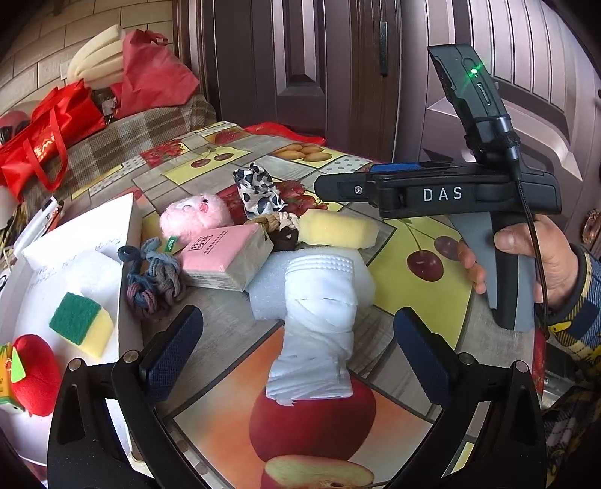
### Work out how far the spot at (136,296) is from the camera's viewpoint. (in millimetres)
131

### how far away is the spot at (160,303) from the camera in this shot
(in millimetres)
146

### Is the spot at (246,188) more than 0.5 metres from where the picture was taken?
no

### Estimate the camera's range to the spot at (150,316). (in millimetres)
139

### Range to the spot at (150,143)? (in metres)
0.572

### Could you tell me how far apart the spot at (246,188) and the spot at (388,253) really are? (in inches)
6.0

